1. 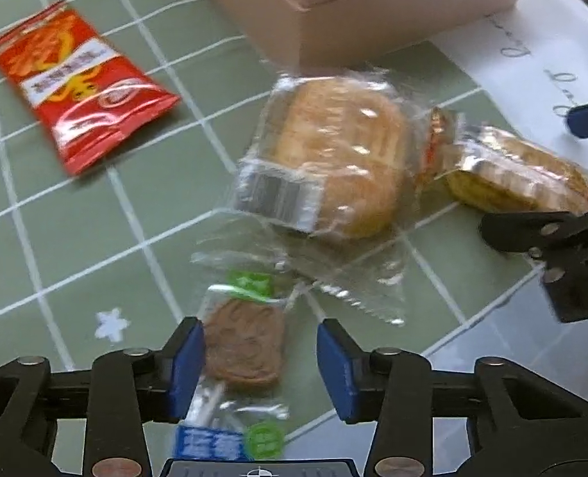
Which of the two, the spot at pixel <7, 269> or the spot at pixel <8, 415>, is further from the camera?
the spot at pixel <7, 269>
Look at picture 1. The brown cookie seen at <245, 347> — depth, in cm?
approximately 17.1 cm
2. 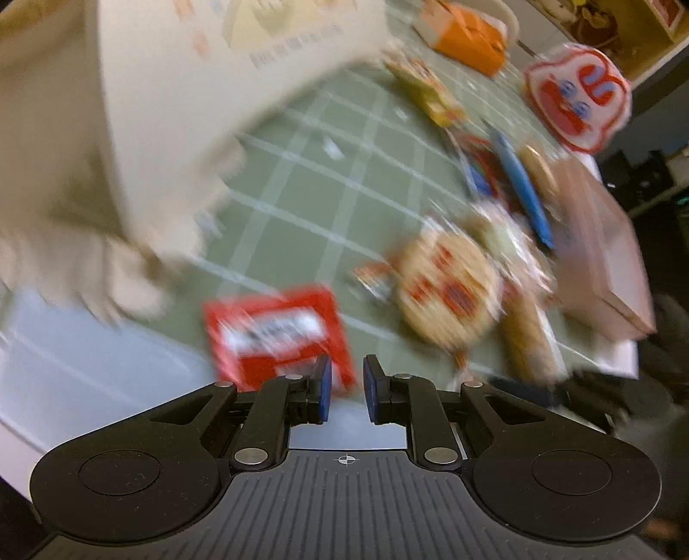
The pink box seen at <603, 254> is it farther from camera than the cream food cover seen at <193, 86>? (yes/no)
yes
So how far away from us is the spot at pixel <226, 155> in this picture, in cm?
approximately 18.9 cm
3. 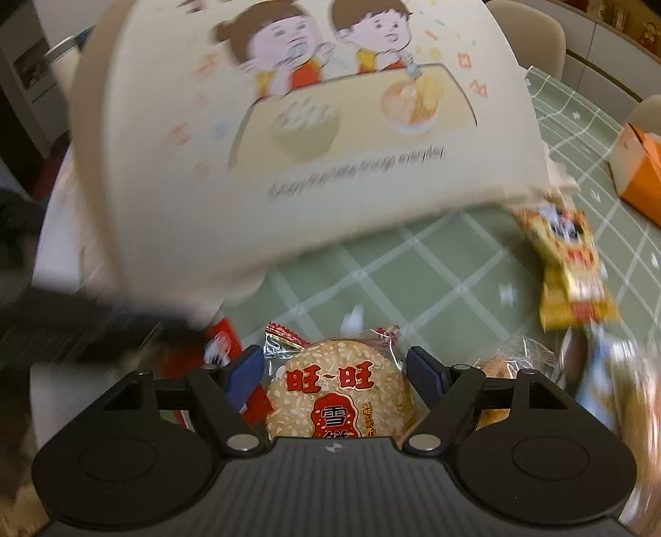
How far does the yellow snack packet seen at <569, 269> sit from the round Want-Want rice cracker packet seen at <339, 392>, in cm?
approximately 16.6 cm
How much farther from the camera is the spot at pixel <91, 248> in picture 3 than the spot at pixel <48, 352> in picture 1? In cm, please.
7.5 cm
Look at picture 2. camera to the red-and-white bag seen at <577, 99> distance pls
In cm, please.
approximately 40.7 cm
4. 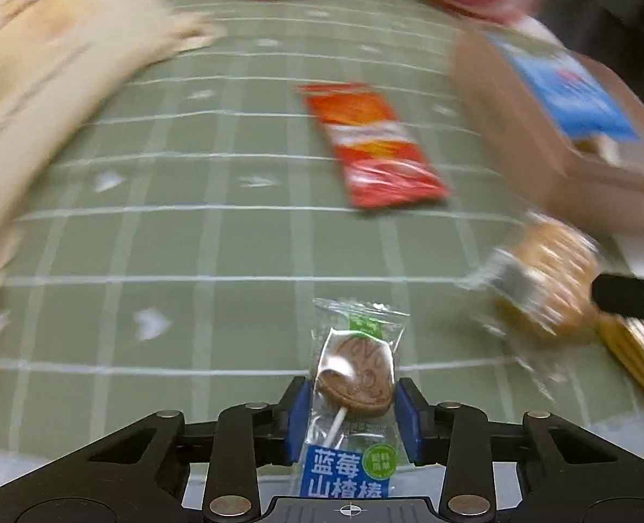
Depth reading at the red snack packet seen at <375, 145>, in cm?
approximately 26.5 cm
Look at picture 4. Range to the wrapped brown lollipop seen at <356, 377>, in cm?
approximately 14.8 cm
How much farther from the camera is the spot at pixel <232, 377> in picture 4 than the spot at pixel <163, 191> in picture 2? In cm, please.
2.8 cm
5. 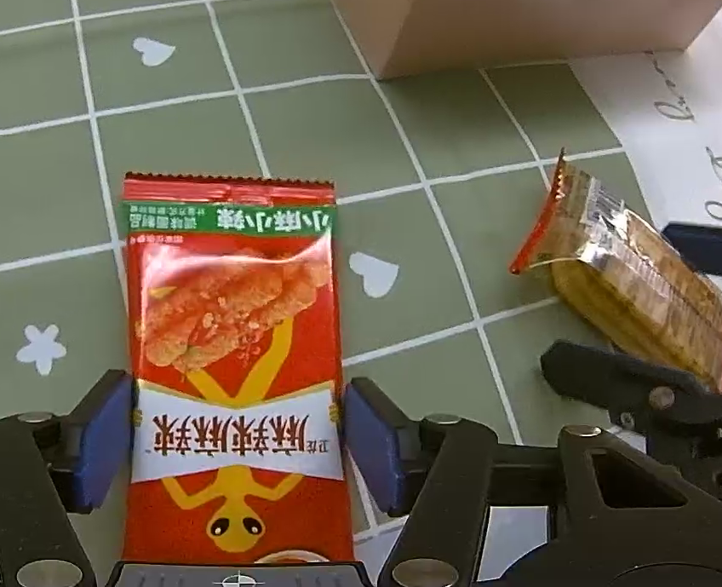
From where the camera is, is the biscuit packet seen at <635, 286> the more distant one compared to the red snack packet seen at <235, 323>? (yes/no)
yes
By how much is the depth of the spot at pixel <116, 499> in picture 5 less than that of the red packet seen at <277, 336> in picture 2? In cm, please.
2.3 cm
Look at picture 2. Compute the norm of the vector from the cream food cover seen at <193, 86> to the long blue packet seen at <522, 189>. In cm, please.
approximately 28.3 cm
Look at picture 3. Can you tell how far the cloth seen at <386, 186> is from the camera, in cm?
approximately 19.0 cm
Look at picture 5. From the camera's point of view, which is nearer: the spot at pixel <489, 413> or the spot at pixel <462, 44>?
the spot at pixel <489, 413>
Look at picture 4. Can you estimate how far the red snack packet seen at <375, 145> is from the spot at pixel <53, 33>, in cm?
approximately 25.6 cm
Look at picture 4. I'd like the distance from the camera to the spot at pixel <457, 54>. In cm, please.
approximately 32.8 cm
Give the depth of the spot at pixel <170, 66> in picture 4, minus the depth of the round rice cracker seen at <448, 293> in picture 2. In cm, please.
12.0 cm
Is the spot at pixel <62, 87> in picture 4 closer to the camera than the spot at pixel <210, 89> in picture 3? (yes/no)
no
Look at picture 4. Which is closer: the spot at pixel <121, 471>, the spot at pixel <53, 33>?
the spot at pixel <121, 471>
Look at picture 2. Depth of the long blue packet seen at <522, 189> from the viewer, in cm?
approximately 26.6 cm
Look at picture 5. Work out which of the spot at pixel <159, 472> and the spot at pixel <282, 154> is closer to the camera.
the spot at pixel <159, 472>
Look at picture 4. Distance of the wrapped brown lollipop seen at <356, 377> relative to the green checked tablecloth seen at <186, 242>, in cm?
approximately 12.2 cm
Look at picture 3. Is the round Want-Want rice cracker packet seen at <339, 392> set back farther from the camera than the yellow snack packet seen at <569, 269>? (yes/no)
no
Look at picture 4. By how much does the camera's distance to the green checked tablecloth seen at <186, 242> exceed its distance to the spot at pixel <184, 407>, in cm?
approximately 4.8 cm
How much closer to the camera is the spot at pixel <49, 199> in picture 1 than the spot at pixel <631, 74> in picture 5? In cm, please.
6.8 cm
